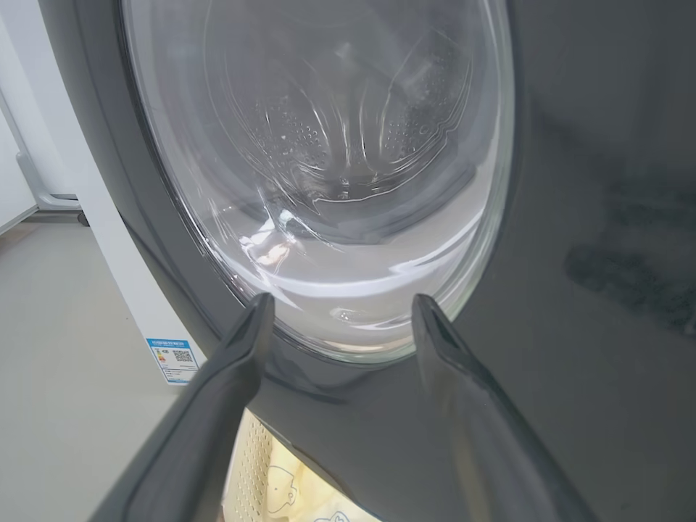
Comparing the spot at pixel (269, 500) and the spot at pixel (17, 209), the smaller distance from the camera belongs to the spot at pixel (269, 500).
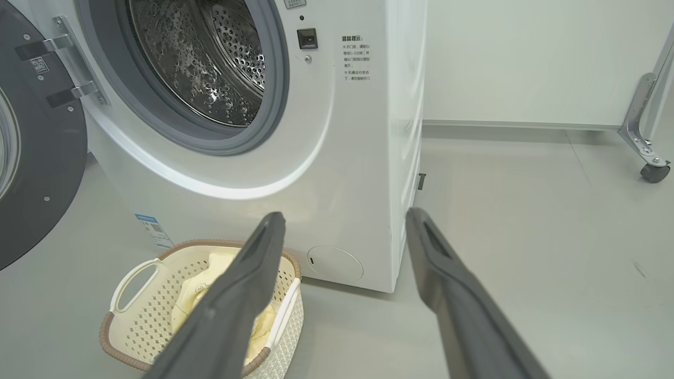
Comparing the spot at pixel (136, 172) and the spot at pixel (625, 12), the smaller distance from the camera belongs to the spot at pixel (136, 172).
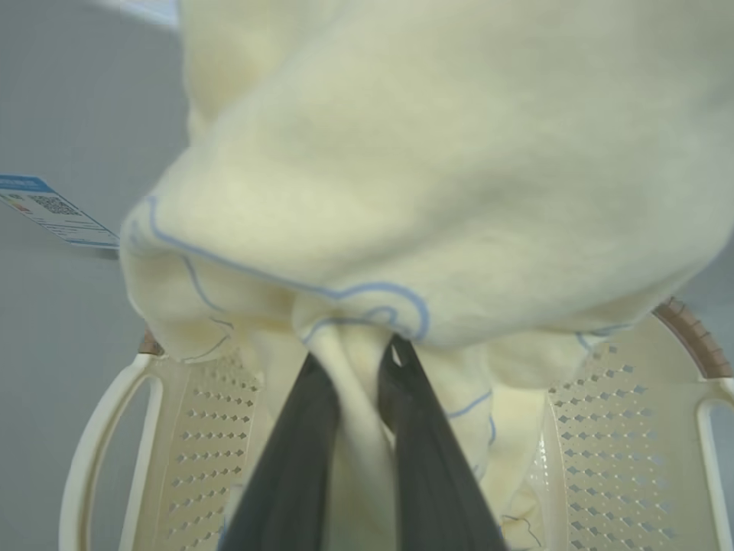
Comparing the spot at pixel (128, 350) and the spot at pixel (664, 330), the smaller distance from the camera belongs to the spot at pixel (664, 330).
